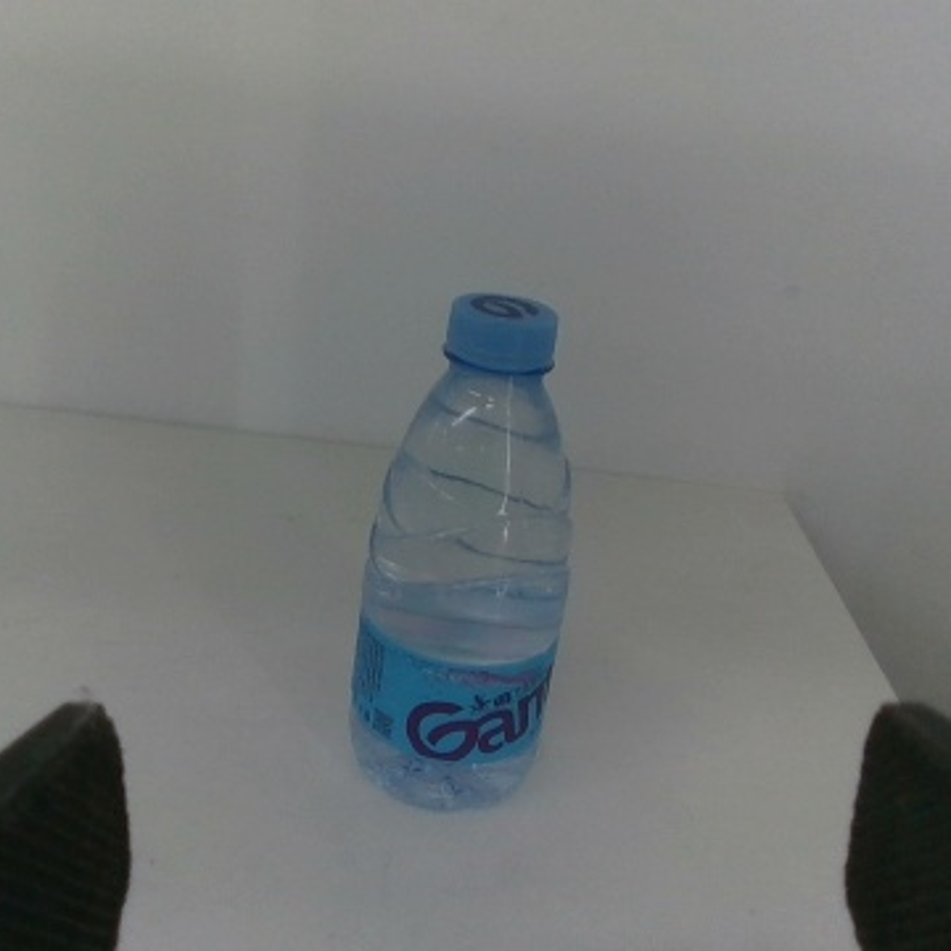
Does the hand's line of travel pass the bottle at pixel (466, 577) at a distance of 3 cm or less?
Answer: No
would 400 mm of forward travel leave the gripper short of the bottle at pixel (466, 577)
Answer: No
